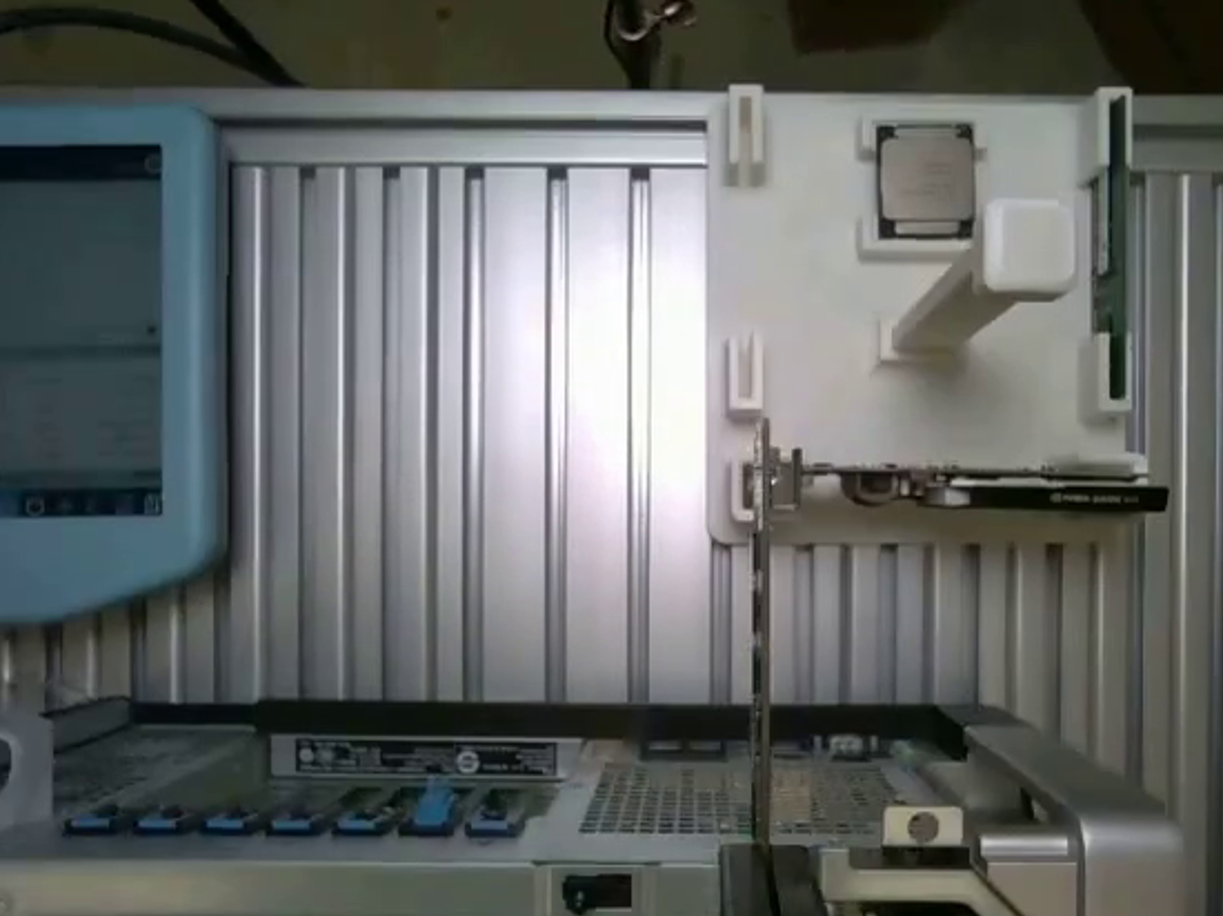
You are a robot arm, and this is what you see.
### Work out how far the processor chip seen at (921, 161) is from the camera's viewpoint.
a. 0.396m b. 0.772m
a.

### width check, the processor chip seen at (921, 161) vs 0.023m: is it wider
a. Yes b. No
a.

